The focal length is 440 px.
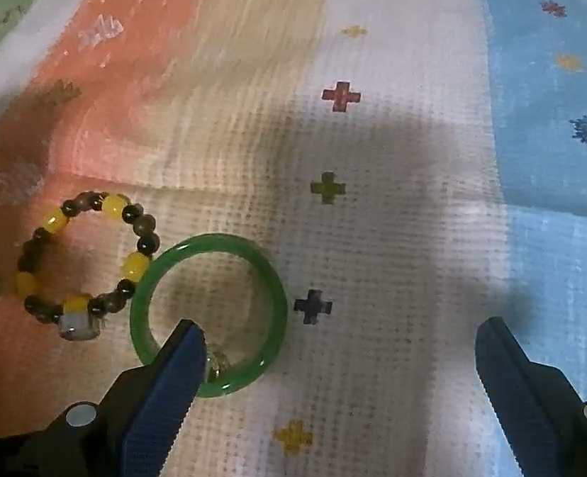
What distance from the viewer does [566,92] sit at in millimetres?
212

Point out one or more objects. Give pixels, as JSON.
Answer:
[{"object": "bracelet", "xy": [83, 264]}, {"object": "ring", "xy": [214, 361]}]

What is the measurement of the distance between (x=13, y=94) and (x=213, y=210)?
19.6cm

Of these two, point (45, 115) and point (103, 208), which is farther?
point (45, 115)

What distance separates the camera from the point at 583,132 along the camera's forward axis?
199 mm

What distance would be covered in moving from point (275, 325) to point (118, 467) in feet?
0.376

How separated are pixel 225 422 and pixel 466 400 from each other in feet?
0.325

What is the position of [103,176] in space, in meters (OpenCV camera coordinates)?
(-0.106, -0.033, 0.223)

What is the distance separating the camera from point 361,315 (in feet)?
0.591

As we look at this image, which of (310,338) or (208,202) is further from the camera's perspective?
(208,202)

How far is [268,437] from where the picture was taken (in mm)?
165

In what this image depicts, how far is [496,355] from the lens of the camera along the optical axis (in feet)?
0.326

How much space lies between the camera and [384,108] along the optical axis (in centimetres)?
21.8

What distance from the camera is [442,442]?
15.4 cm

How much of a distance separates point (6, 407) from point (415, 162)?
0.242 meters

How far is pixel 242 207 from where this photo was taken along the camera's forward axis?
207 millimetres

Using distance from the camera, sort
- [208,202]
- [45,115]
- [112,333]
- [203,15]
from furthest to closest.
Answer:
[203,15] → [45,115] → [208,202] → [112,333]

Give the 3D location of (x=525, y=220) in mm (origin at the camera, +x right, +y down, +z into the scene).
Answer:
(107, -8, 182)
